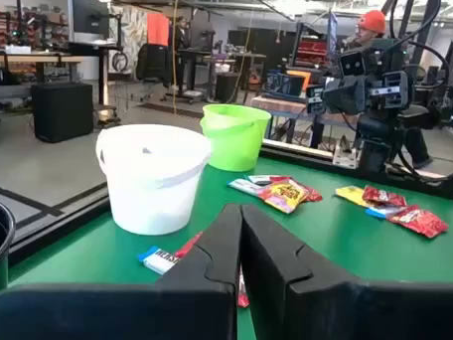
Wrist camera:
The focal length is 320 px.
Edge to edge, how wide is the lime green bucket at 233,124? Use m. Around 0.123 metres across.
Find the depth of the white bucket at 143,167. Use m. I'd say 0.373 metres.
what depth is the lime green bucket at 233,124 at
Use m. The camera is 0.634 metres from the lime green bucket at 233,124.
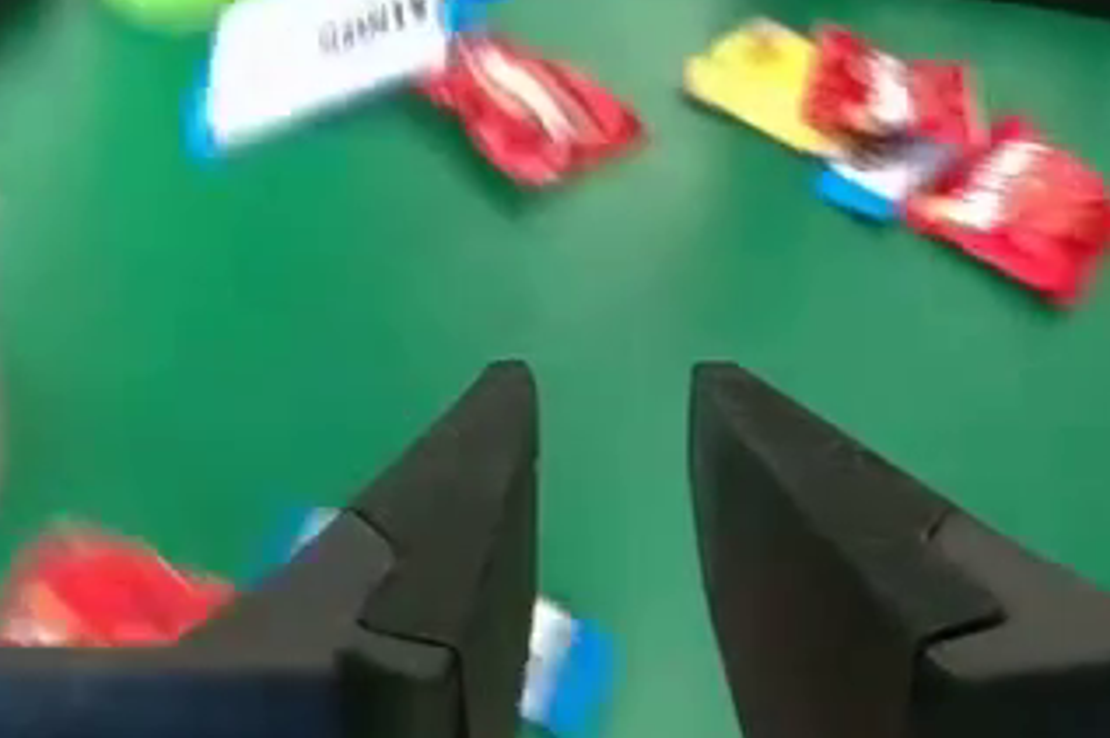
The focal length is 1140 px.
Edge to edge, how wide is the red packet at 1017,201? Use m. Around 0.064 metres across.
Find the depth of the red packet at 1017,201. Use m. I'd say 0.439 metres.
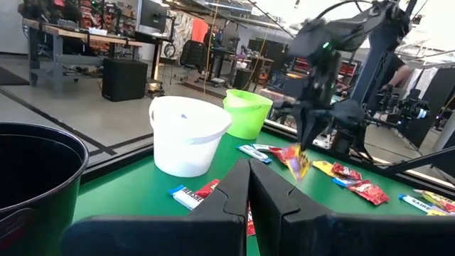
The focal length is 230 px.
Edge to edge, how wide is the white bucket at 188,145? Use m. Around 0.119 metres across.
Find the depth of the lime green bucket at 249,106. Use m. I'd say 0.635 metres.
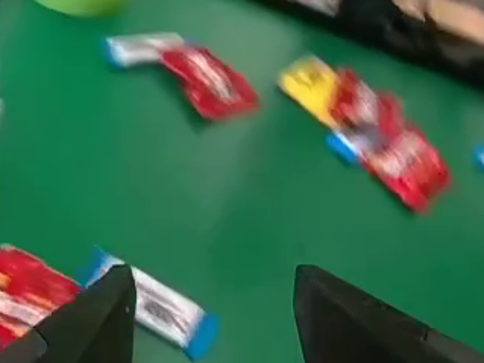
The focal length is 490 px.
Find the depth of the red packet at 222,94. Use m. I'd say 0.446 metres.
